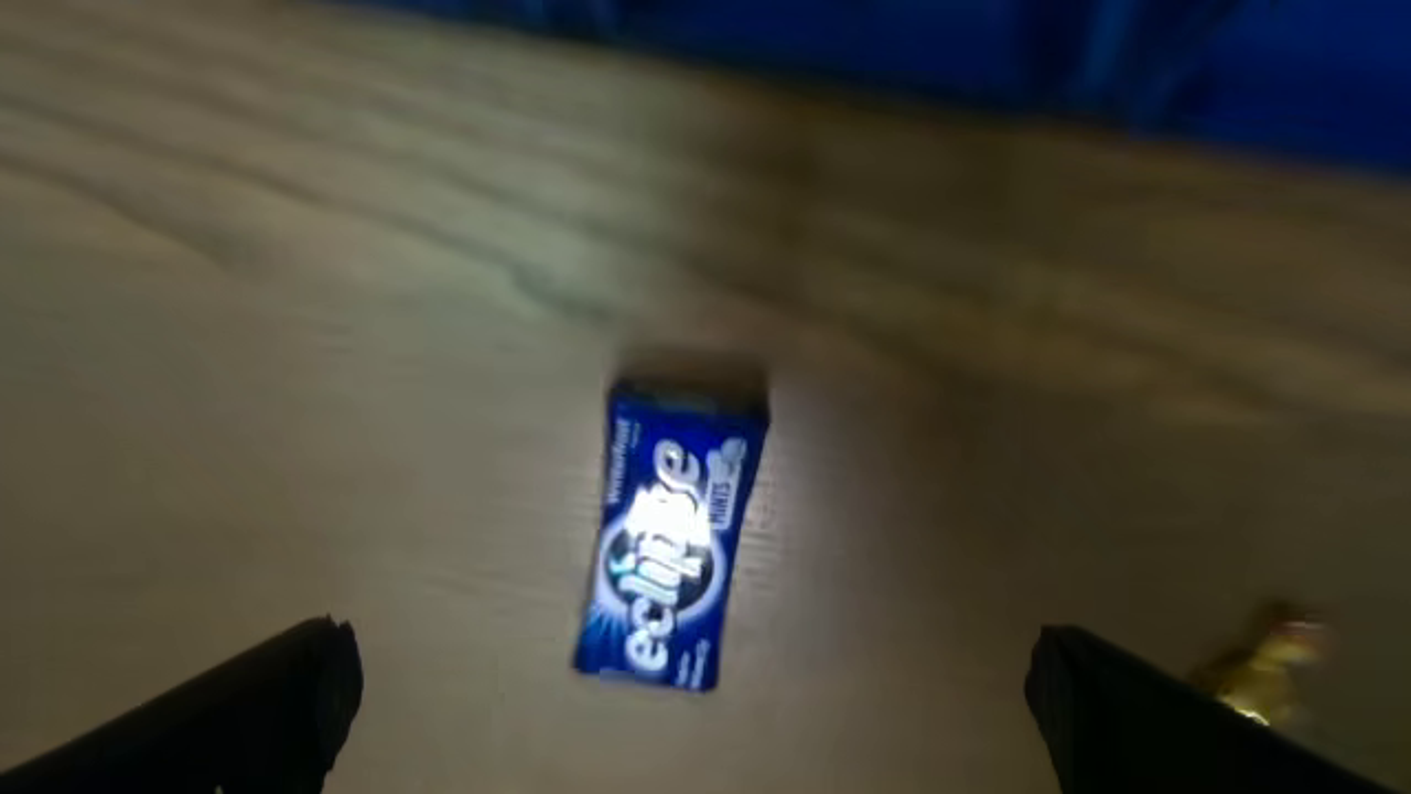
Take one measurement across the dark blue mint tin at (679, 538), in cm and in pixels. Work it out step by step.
Actual span ≈ 3.3 cm
Edge pixels: (600, 528), (738, 546)
Span in the image = sqrt((738 - 600)^2 + (546 - 528)^2) = 139 px
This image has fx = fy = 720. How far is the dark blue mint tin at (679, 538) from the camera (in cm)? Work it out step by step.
Depth = focal length * actual span / span in the image = 720 * 3.3 / 139 = 17.1 cm
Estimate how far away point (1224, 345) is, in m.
0.183
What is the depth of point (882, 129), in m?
0.172
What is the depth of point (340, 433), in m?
0.191
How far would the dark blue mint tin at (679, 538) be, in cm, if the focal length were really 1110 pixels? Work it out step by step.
Depth = focal length * actual span / span in the image = 1110 * 3.3 / 139 = 26.4 cm
